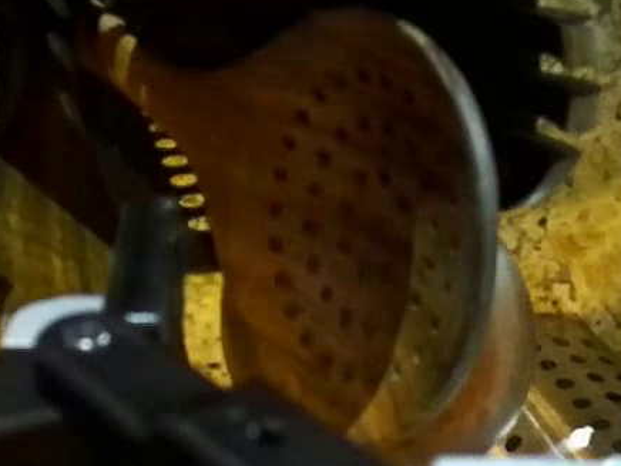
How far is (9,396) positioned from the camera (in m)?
0.11

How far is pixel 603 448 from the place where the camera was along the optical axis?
17.09 inches

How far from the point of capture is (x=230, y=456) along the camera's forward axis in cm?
8.9

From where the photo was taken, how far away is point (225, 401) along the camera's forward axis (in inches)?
3.82

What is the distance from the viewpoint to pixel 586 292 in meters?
0.53

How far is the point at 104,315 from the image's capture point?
0.12 metres
